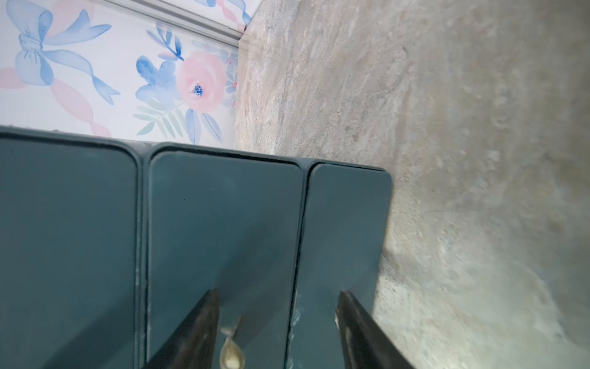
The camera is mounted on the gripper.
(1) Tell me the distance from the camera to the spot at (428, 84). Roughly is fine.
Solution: 13 cm
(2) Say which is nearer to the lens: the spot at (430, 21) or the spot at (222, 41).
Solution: The spot at (430, 21)
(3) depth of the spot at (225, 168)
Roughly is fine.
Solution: 9 cm
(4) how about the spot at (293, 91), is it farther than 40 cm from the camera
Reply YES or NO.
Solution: NO
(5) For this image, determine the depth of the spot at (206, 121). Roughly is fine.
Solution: 56 cm
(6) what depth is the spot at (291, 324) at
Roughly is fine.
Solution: 12 cm
